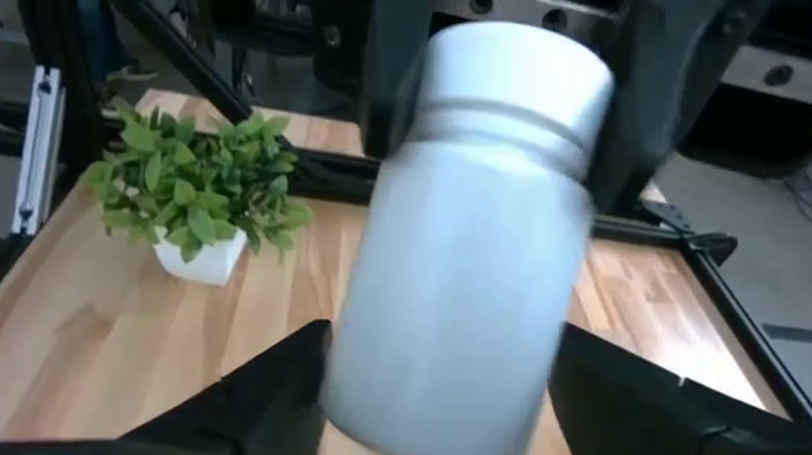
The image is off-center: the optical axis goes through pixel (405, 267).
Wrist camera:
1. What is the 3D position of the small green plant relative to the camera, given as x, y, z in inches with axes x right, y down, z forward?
(-5.3, -2.0, 12.2)
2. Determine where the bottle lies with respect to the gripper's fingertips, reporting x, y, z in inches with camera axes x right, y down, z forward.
(0.0, -0.7, -1.3)
